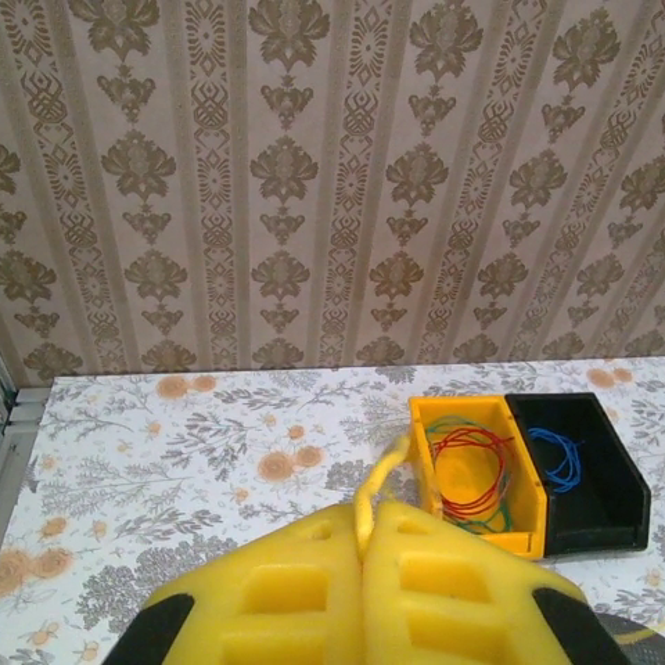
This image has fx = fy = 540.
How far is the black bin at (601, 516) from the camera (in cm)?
60.4
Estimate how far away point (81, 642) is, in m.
0.478
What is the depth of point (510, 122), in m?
0.552
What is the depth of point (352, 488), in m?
0.625
